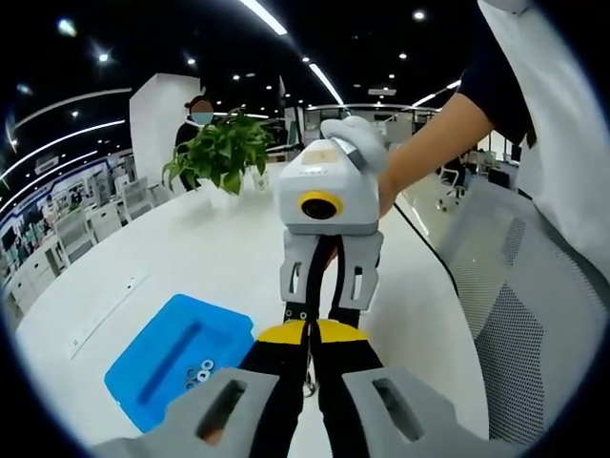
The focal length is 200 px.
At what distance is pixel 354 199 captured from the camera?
12.2cm

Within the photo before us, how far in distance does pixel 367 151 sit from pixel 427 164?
120 millimetres

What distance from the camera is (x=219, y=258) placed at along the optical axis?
0.377 metres

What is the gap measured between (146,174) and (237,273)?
3270 mm

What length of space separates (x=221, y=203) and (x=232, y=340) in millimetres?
630

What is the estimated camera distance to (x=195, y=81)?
2.451 meters

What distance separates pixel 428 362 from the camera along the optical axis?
0.149m

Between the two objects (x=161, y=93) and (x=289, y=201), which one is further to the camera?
(x=161, y=93)

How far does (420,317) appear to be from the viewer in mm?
208

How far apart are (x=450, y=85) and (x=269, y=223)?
573.8cm

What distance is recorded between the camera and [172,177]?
50.8cm

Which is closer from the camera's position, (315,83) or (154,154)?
(154,154)

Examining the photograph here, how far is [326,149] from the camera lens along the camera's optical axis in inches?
4.94

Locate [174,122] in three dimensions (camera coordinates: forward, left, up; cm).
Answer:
(230.9, 210.7, 167.7)

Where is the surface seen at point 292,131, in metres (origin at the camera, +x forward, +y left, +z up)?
(1.853, 0.170, 0.988)

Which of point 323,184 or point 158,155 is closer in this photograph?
point 323,184

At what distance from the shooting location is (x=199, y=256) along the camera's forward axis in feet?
1.274
